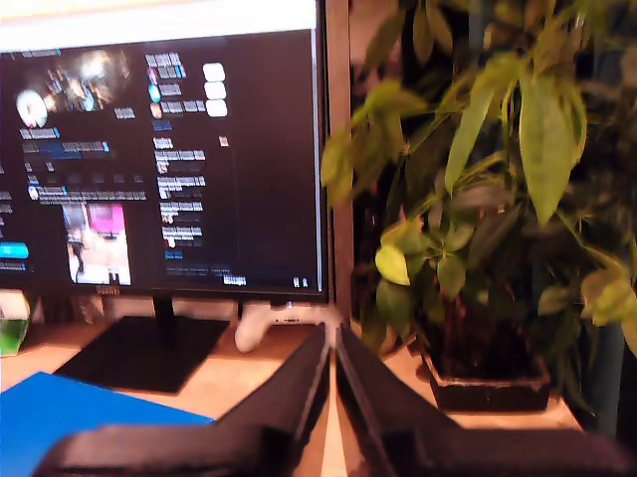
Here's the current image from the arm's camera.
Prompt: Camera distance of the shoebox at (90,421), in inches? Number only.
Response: 13.4

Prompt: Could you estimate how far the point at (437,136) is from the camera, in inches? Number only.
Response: 20.1

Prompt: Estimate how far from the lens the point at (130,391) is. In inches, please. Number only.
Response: 22.1

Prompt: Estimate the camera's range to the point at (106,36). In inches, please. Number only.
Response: 19.7

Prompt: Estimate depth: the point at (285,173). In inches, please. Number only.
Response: 19.4

